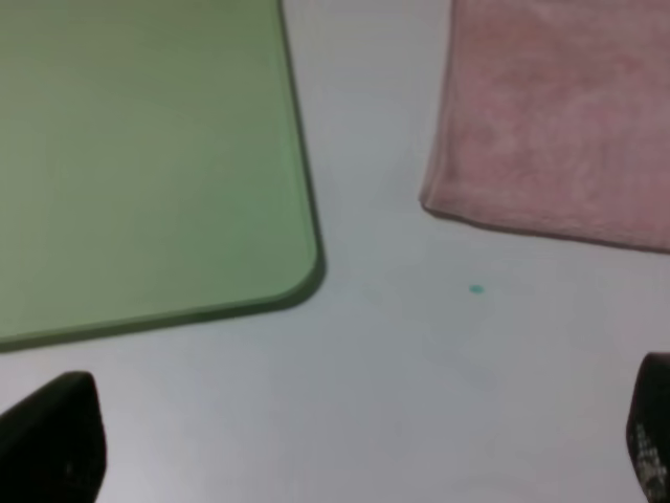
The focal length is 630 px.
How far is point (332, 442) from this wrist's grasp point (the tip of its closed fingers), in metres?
0.24

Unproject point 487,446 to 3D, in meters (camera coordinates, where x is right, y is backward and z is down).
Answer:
(0.080, -0.350, 0.104)

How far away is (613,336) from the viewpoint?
1.259 ft

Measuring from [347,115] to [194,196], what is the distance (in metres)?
0.13

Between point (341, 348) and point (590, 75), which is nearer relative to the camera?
point (341, 348)

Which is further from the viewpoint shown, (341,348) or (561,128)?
(561,128)

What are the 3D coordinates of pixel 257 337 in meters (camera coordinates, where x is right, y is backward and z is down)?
(-0.051, -0.385, 0.050)

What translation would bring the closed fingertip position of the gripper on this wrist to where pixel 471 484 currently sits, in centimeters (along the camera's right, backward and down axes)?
(6.6, -21.5, 9.1)

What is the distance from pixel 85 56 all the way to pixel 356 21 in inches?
8.67

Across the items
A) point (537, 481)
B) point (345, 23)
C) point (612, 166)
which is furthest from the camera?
point (345, 23)

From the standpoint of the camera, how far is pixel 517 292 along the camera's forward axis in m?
0.40

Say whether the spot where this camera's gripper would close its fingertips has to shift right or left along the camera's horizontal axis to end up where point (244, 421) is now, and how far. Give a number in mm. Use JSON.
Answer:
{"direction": "left", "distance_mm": 57}

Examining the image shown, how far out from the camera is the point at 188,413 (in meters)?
0.36

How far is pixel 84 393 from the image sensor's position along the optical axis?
117 mm

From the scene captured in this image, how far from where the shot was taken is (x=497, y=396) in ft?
1.20

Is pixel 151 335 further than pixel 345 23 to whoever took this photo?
No

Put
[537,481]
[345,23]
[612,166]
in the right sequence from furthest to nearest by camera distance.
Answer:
[345,23]
[612,166]
[537,481]

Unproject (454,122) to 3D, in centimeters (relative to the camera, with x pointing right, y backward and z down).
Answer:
(8.4, -47.0, -9.9)

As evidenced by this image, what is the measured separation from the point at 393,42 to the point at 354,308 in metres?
0.25

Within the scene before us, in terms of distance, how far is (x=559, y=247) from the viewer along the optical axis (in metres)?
0.42

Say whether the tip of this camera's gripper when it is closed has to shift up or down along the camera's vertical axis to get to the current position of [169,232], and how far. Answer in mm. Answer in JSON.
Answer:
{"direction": "up", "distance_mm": 46}

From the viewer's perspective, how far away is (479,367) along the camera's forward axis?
1.226 feet

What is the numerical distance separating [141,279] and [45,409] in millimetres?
303

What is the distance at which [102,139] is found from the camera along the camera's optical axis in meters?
0.46

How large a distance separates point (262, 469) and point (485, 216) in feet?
0.70

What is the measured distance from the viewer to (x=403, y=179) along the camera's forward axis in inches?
17.63

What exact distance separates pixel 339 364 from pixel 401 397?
1.61 inches
